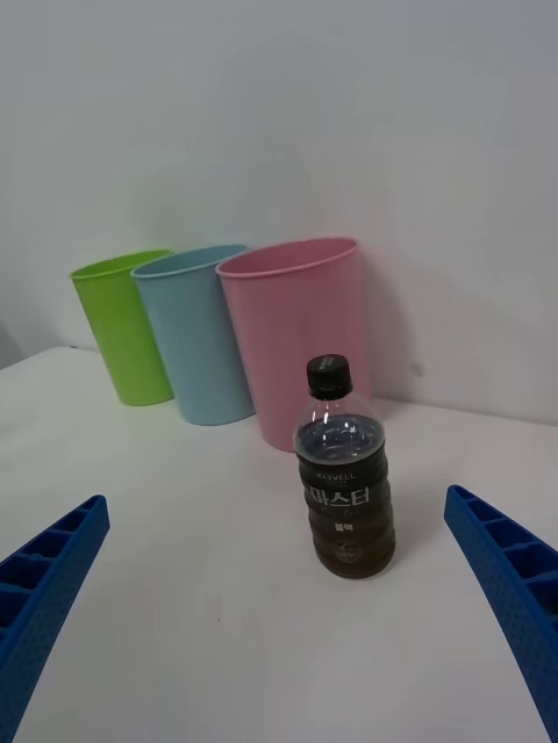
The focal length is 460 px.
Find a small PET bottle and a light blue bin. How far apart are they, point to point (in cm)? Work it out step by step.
Small PET bottle: pixel (342, 487), depth ~ 32.7 cm
Light blue bin: pixel (200, 330), depth ~ 57.9 cm
Gap across the image ~ 19.7 cm
Depth gap = 57.9 - 32.7 = 25.2 cm
Straight-line distance = sqrt(gap across the image**2 + depth gap**2) = sqrt(19.7**2 + 25.2**2) = 32.0 cm
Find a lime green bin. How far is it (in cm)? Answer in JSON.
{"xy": [121, 323], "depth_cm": 68.0}
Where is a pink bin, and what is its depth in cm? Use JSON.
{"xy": [301, 338], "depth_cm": 47.6}
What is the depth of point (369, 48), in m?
0.46
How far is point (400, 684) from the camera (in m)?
0.29
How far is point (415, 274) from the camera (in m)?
0.53
